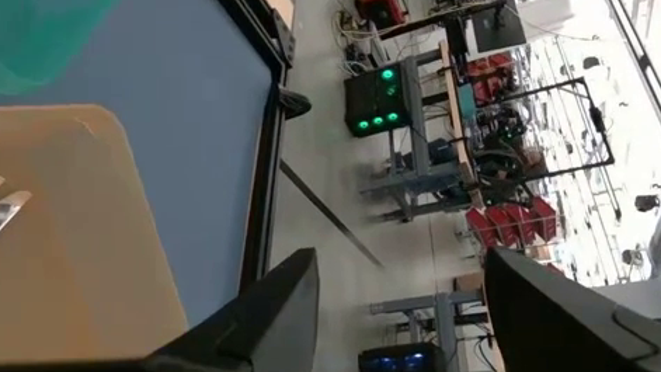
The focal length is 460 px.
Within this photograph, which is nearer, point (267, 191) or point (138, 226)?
point (138, 226)

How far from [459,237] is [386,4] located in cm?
240.8

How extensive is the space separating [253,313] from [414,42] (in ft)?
15.716

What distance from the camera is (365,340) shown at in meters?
2.953

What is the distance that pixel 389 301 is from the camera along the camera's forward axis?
11.299 ft

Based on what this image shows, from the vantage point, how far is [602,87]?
161.34 inches

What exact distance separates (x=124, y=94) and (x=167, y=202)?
0.309 ft

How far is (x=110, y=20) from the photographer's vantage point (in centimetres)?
38.1

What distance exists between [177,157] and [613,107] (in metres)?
4.615

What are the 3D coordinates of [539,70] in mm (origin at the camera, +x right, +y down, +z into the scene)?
(2039, -1122, 4327)

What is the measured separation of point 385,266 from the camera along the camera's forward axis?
3.690 meters

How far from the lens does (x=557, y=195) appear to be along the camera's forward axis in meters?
4.062

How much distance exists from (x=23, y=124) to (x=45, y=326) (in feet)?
0.400

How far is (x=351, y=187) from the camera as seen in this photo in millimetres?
3380

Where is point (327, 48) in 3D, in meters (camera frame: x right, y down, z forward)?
(-0.017, -1.109, 3.693)

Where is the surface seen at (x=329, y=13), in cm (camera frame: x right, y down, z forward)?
(-0.7, -148.5, 394.0)

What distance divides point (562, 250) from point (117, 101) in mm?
4310

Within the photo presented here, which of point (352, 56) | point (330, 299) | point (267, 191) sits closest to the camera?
point (267, 191)

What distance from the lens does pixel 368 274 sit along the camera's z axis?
10.832ft

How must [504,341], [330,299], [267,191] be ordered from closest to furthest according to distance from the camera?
[504,341]
[267,191]
[330,299]

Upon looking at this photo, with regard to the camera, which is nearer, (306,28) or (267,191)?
(267,191)

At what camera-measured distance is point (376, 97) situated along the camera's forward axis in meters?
3.660

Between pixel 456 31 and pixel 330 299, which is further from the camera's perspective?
pixel 456 31
